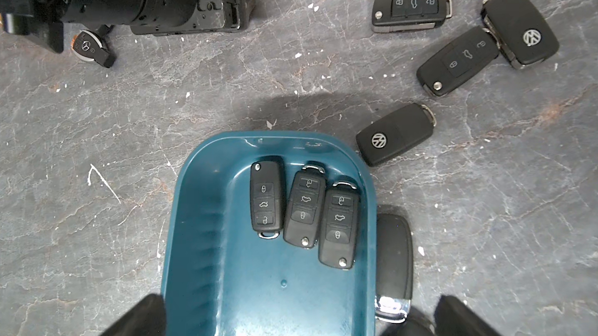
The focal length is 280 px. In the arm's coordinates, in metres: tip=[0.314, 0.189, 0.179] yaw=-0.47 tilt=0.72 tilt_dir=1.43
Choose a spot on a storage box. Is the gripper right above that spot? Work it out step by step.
Storage box: pixel (195, 252)
Where the gripper would land: (352, 250)
Offset right in the image ~ -0.139 m
Offset up in the image ~ -0.004 m
Image right, in the arm's axes = (cos(yaw), sin(yaw)) = (cos(-0.47), sin(-0.47)) = (0.892, -0.453)
Image up, in the arm's axes = (-sin(yaw), cos(yaw)) = (0.453, 0.892)
Move = offset right * image right + offset up * image up = -0.139 * (0.892, -0.453) + (-0.004) * (0.453, 0.892) = (-0.126, 0.059) m
Target = tip + move = (0.314, 0.189) + (-0.126, 0.059) = (0.188, 0.248) m
Distance to move = sqrt((-0.126)**2 + 0.059**2) = 0.139 m
Lined up (within 0.02 m)? 0.139 >= 0.02, so no
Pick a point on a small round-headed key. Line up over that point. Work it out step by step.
Small round-headed key: pixel (93, 49)
Where the gripper would land: (352, 250)
Offset right in the image ~ -0.324 m
Offset up in the image ~ 0.217 m
Image right, in the arm's axes = (cos(yaw), sin(yaw)) = (cos(-0.47), sin(-0.47)) = (0.892, -0.453)
Image up, in the arm's axes = (-sin(yaw), cos(yaw)) = (0.453, 0.892)
Move = offset right * image right + offset up * image up = -0.324 * (0.892, -0.453) + 0.217 * (0.453, 0.892) = (-0.191, 0.340) m
Target = tip + move = (0.314, 0.189) + (-0.191, 0.340) = (0.123, 0.529) m
Distance to move = sqrt((-0.191)**2 + 0.340**2) = 0.390 m
Lined up already (within 0.02 m)? 0.390 >= 0.02, so no
